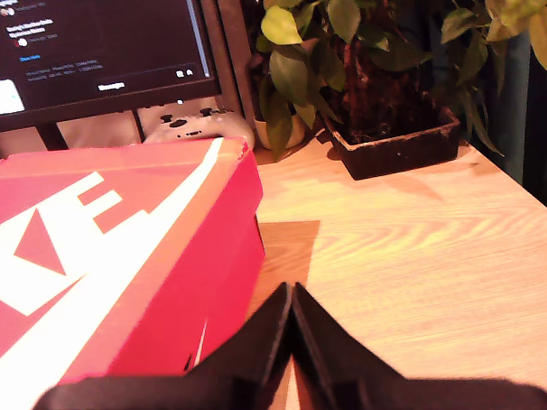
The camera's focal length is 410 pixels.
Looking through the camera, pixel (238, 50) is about 0.500m away.
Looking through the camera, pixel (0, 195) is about 0.298m away.
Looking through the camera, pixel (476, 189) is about 0.382m away.
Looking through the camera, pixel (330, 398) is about 0.073m away.
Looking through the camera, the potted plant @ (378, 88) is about 0.467m away.
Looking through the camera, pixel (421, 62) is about 0.413m away.
